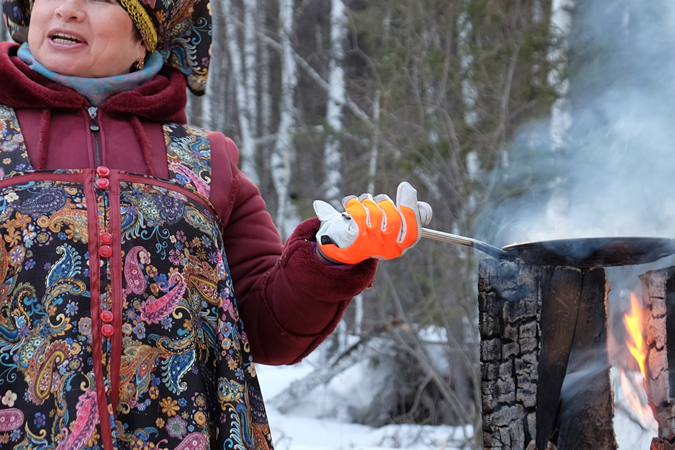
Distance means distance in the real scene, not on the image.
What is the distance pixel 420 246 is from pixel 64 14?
227 inches

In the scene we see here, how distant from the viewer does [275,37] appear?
57.8 feet

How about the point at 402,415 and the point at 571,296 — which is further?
the point at 402,415

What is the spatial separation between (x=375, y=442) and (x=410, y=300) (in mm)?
1352

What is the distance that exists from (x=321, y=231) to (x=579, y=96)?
19.2 ft

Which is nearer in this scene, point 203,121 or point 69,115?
point 69,115

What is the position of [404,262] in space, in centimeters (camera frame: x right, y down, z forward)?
(58, 33, 883)

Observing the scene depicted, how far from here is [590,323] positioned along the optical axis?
2.04 metres

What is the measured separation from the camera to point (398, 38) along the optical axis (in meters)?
8.13

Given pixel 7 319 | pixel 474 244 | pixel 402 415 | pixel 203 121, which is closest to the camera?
pixel 7 319

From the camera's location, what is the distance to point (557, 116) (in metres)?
8.03

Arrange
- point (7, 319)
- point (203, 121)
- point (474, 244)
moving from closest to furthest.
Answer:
1. point (7, 319)
2. point (474, 244)
3. point (203, 121)

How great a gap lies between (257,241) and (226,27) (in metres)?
16.0

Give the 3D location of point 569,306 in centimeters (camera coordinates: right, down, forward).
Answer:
(46, 16, 205)

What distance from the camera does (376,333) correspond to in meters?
8.49

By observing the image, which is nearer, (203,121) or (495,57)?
(495,57)

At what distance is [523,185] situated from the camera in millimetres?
6494

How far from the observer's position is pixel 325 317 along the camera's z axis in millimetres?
1922

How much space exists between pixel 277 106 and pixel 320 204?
19.0m

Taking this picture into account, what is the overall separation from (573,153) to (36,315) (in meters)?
4.92

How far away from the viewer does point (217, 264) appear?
6.10 ft

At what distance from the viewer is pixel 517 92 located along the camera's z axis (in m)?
7.24

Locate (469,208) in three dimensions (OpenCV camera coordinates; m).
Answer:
(0.84, -0.10, 6.57)
